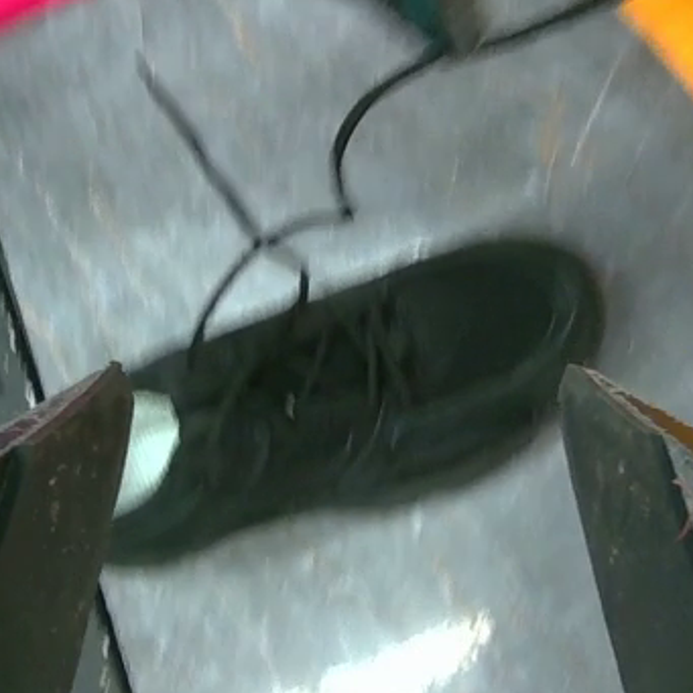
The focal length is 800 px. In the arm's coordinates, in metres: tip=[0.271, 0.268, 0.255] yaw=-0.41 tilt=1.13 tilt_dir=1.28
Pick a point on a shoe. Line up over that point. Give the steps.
Shoe: at (383, 393)
Going straight down, the gripper lands at: (455, 444)
Offset right in the image ≈ -0.025 m
Offset up in the image ≈ 0.019 m
Image right, in the arm's axes = (cos(yaw), sin(yaw)) = (cos(-0.41), sin(-0.41)) = (0.917, -0.399)
Image up, in the arm's axes = (-sin(yaw), cos(yaw)) = (0.399, 0.917)
Move = offset right × image right + offset up × image up = -0.025 × (0.917, -0.399) + 0.019 × (0.399, 0.917) = (-0.015, 0.027) m
New position = tip + move = (0.271, 0.268) + (-0.015, 0.027) = (0.256, 0.295) m
Distance to move = √((-0.015)² + 0.027²) = 0.031 m
Lined up to begin with (within 0.02 m)? 0.031 ≥ 0.02, so no
